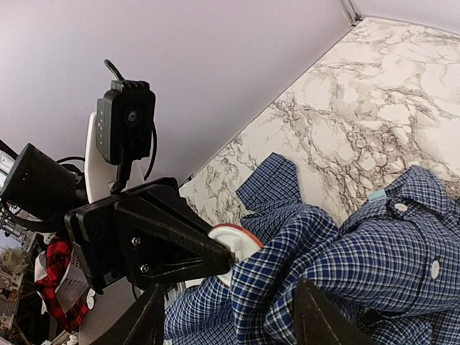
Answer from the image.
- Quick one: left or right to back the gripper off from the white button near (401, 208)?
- Left
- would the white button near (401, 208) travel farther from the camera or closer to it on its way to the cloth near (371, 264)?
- Closer
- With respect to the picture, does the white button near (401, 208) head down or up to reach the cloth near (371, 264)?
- Down
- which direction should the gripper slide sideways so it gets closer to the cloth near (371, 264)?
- Right
